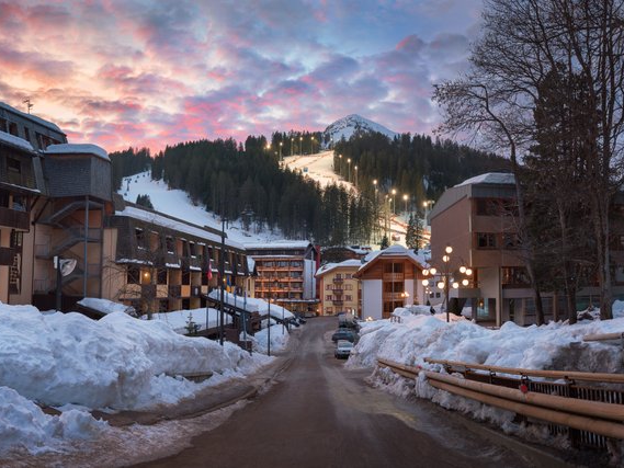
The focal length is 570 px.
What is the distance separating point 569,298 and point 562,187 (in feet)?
34.8

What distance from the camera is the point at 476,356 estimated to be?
15163 millimetres

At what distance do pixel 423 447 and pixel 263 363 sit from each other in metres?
34.2

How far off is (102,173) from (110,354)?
42.8 metres

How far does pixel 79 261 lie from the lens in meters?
51.5

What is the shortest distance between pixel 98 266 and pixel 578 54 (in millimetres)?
45497

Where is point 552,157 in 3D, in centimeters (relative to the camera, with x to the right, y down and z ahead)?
(813, -260, 1929)

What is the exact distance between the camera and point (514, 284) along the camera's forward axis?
2073 inches

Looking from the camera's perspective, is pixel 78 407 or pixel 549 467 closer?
pixel 549 467

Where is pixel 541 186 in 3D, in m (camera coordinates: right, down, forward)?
(9.93, -2.04, 24.68)

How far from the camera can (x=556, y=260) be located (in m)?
26.1

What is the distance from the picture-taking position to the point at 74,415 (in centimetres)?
895

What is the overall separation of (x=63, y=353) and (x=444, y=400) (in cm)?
856

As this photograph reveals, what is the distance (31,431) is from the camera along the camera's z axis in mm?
7989

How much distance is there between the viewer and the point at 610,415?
20.7 feet

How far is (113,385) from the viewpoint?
11777mm

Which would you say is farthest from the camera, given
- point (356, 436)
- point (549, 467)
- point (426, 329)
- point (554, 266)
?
point (554, 266)

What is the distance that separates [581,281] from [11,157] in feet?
136

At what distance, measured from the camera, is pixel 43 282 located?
4962 cm

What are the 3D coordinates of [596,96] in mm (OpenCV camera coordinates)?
(8490, -4097, 17043)

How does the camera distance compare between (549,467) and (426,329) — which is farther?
(426,329)

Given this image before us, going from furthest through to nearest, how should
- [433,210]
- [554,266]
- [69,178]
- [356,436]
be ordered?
1. [433,210]
2. [69,178]
3. [554,266]
4. [356,436]

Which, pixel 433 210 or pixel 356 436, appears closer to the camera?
pixel 356 436
